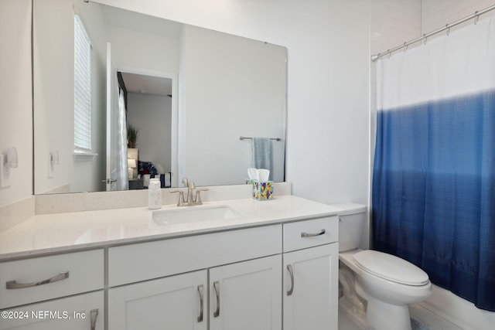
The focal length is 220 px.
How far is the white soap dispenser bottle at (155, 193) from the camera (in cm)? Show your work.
Opposite edges: (154, 178), (154, 209)
Actual size ~ 17.2 cm
Size in the image = 209 - 178 = 31 px
Distance from the camera = focal length * actual size / size in the image = 220 * 17.2 / 31 = 122.1 cm
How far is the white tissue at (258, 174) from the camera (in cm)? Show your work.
Opposite edges: (247, 173), (269, 175)
Actual size ~ 15.5 cm
Size in the image = sqrt((269 - 247)**2 + (175 - 173)**2) = 22 px
Distance from the camera = focal length * actual size / size in the image = 220 * 15.5 / 22 = 155.0 cm
